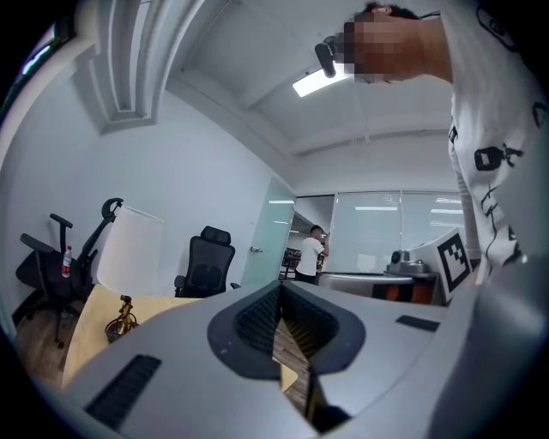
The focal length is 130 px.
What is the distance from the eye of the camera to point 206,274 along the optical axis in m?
1.22

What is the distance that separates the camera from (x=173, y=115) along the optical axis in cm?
106.3

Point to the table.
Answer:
(87, 319)

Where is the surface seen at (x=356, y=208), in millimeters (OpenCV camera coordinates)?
(1288, -162, 1917)

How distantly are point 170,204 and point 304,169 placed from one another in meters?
2.64

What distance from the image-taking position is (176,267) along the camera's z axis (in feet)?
4.09

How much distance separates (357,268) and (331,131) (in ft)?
8.10

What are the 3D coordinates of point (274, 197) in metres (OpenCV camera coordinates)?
(-0.040, -0.388, 2.352)

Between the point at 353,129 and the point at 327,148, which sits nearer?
the point at 353,129

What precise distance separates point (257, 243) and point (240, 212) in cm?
60.4

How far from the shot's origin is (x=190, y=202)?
53.55 inches

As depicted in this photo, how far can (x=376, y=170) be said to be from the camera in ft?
6.05

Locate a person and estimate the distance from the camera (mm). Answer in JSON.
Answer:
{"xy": [310, 253], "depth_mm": 2105}

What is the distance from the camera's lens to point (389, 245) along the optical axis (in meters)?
1.46

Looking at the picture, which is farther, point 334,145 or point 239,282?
point 334,145

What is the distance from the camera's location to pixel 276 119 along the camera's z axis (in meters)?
2.15

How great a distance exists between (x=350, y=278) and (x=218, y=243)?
1.49 m

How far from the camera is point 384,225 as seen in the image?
62.01 inches

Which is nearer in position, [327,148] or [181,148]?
[181,148]
